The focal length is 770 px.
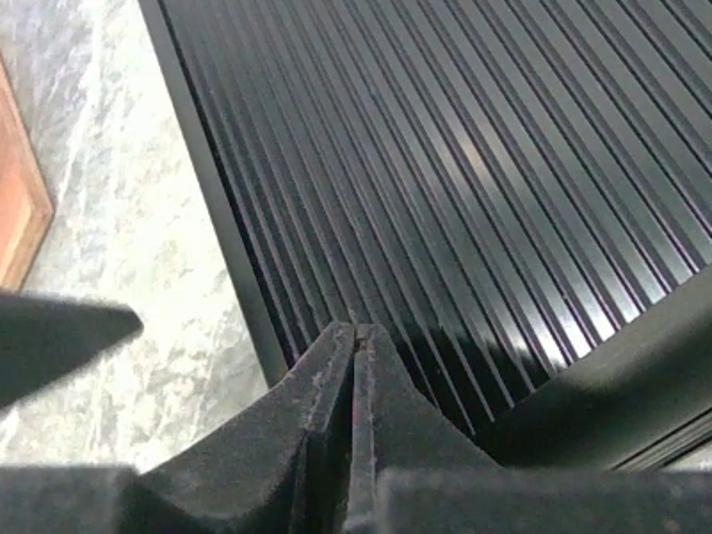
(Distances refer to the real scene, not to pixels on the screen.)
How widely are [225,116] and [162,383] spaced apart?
171mm

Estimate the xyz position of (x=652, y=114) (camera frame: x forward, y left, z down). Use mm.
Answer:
(126, -49, -25)

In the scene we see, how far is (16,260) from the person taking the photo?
460 mm

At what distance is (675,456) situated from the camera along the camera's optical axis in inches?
6.02

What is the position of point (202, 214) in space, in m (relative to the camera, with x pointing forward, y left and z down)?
(0.331, 0.065, -0.022)

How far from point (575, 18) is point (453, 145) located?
33 millimetres

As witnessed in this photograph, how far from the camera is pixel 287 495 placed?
0.070m

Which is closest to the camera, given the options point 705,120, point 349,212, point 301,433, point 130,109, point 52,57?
point 301,433

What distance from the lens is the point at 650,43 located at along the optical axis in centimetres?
12.8

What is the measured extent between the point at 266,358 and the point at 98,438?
0.764 ft

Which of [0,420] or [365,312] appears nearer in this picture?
[365,312]

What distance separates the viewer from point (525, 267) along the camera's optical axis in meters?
0.137

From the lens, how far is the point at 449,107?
15.5cm

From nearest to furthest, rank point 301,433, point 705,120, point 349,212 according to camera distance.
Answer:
point 301,433 → point 705,120 → point 349,212

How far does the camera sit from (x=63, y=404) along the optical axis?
0.414 m

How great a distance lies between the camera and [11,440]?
463 mm

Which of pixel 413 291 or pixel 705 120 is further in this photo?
pixel 413 291

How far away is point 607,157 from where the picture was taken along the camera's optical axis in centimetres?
13.0

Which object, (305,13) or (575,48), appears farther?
(305,13)

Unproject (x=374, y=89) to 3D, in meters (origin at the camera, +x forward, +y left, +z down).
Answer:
(0.170, -0.004, -0.039)

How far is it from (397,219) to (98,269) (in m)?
0.277

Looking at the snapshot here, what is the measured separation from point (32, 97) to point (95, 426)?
226 millimetres

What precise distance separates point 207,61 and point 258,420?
14.3cm
